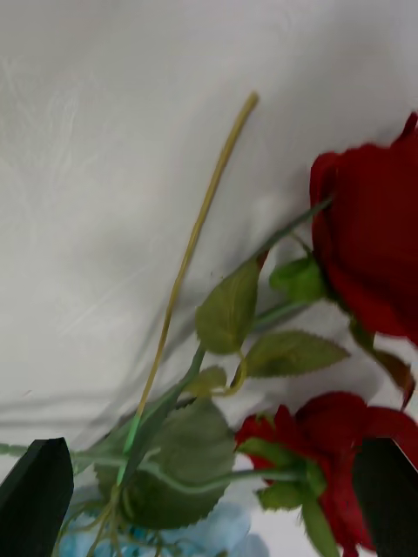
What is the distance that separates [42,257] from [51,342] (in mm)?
45

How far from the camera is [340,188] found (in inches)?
4.15

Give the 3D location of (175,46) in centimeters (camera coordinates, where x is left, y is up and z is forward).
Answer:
(1.0, 7.8, 11.3)

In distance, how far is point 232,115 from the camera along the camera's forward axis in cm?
12.5

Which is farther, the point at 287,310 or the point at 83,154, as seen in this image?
the point at 287,310

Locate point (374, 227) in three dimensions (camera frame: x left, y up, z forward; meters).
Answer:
(-0.048, 0.015, 0.097)

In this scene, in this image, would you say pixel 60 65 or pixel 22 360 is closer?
pixel 60 65

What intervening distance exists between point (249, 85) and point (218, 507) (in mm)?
252

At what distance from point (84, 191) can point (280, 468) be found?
0.554 feet

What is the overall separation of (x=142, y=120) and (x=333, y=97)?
0.233 feet

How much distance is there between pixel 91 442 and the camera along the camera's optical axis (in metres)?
0.200

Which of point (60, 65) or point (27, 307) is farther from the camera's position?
point (27, 307)

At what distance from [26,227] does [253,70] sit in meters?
0.104

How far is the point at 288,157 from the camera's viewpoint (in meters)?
0.135

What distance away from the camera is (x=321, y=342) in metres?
0.153

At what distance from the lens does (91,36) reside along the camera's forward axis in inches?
4.29

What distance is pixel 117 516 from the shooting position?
187mm

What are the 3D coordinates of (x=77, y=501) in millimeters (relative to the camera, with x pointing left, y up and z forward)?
(78, -137, 208)

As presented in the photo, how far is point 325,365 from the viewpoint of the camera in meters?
0.160

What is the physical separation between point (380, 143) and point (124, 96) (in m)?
0.101

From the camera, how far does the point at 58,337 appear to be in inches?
6.40
